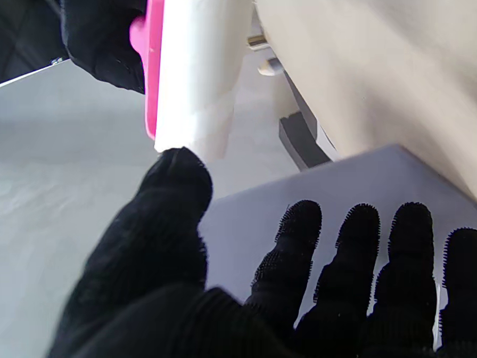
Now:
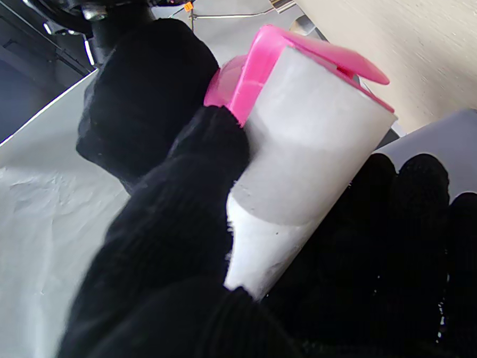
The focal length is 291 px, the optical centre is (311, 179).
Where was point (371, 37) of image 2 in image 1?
[326, 78]
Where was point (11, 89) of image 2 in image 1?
out of view
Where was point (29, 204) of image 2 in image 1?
out of view
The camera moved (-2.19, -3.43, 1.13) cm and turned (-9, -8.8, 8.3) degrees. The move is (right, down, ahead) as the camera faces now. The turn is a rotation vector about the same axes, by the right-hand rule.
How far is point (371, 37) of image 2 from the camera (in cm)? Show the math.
In image 1: (326, 78)
Lens distortion: small
With the camera's turn undone = (326, 78) rotated by (9, 8.8, -8.3) degrees = (354, 17)
Disparity in y = 17 − 37 = -20 px
Pixels from centre = 17 − 179 = -162 px
Depth = (focal length × move down − pixels from centre × move ahead) / disparity = (291 × (-3.43) − (-162) × 1.13) / (-20) = (-998.13 − (-183.06)) / (-20) = -815.07 / (-20) = 40.8 cm
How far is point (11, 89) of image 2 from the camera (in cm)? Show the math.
In image 1: out of view, so can't triangulate
Depth ≈ 295.2 cm
